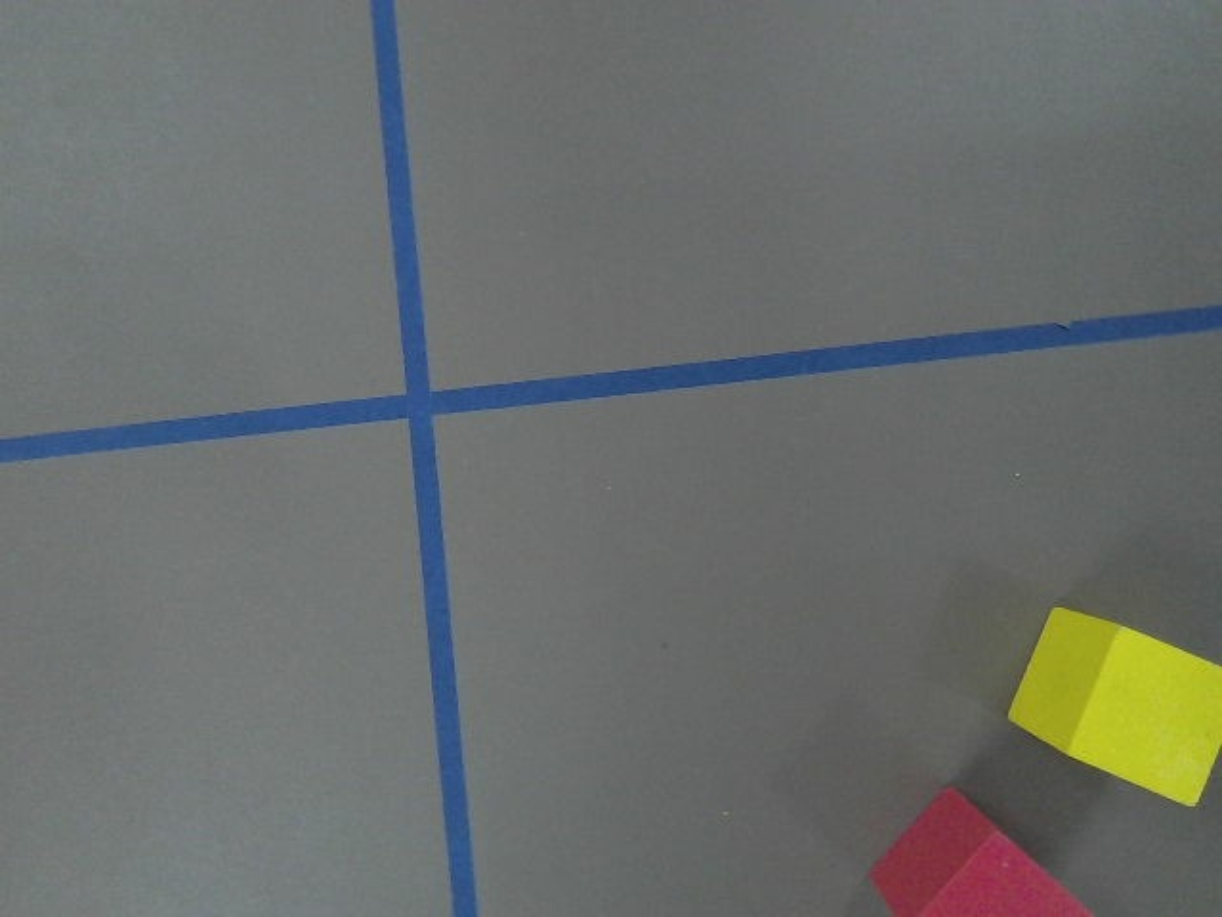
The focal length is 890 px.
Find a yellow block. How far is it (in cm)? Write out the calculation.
Location: (1127, 702)
Edge pixels: (1099, 766), (1152, 638)
Span in the image = √((1152 − 1099)² + (766 − 638)²) = 139 px
True span ≈ 4.9 cm
Distance from the camera = focal length × true span / span in the image = 890 × 4.9 / 139 = 31.4 cm
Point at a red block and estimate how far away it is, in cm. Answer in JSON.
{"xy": [951, 868], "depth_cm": 32.0}
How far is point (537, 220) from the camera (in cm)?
37.3
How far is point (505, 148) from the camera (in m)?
0.374
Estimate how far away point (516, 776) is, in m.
0.367
